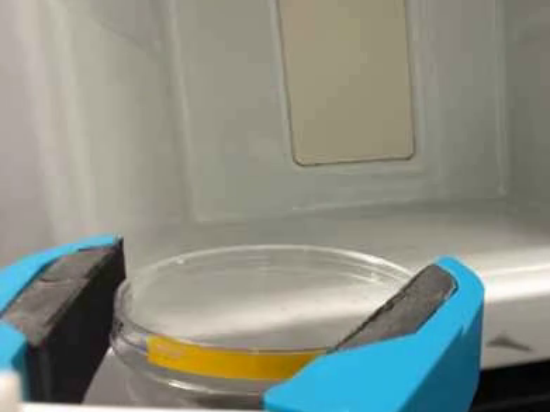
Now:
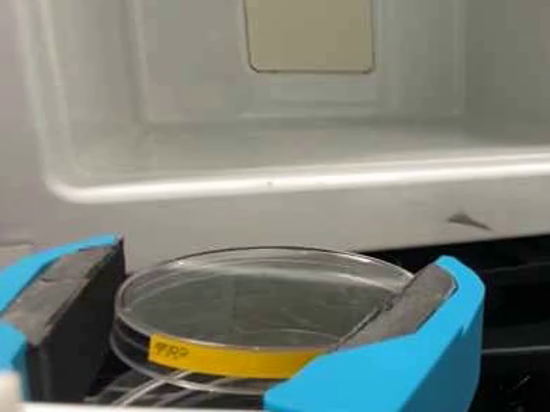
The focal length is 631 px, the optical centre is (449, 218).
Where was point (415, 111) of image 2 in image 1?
[459, 195]
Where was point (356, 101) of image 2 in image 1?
[399, 188]
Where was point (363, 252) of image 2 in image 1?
hidden
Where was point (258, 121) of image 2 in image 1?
[302, 214]
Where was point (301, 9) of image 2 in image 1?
[343, 102]
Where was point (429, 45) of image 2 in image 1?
[471, 129]
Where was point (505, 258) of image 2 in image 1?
out of view
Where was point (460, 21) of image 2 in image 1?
[501, 103]
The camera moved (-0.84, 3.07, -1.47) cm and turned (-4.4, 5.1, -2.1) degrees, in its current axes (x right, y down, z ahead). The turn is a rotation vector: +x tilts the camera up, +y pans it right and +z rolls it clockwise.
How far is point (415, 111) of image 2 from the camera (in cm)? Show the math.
Match in image 1: (459, 195)
Lens distortion: small
With the camera's turn undone = (459, 195) rotated by (4.4, -5.1, 2.1) degrees = (404, 145)
Parallax in y = 145 - 111 = 34 px
Pixels from centre = 145 - 218 = -73 px
Depth = (focal length · move down - pixels from centre · move ahead) / parallax = (631 · 3.07 - (-73) · (-1.47)) / 34 = (1937.17 - 107.31) / 34 = 1829.86 / 34 = 53.8 cm
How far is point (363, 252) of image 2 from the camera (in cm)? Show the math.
Match in image 1: hidden, so can't triangulate
Depth by eye ≈ 28.1 cm
